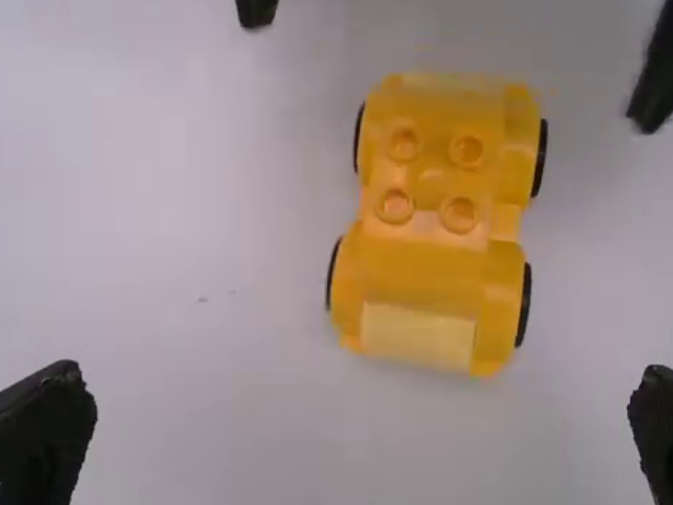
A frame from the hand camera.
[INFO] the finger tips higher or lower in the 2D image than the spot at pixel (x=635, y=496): higher
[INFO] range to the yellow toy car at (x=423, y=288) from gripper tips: 2.4 inches
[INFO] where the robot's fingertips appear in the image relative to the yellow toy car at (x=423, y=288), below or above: below
